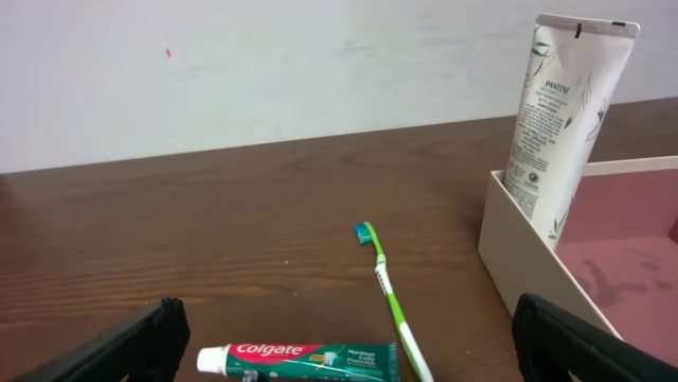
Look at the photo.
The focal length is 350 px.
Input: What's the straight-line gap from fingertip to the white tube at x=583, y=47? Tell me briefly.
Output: Distance from the fingertips to the white tube: 22.2 cm.
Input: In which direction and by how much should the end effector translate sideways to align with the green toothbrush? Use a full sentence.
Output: I need to move sideways to line up with the green toothbrush, and the move is 2.6 cm to the right.
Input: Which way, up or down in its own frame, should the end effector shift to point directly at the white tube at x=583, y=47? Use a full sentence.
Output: In the gripper frame, the vertical direction toward the white tube at x=583, y=47 is up.
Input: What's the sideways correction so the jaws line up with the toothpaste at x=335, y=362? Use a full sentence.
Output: I need to move sideways to line up with the toothpaste at x=335, y=362, and the move is 0.4 cm to the left.
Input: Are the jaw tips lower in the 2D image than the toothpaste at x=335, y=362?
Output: No.
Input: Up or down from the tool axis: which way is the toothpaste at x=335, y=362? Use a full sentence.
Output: For pointing at the toothpaste at x=335, y=362, the required vertical shift in gripper coordinates is down.
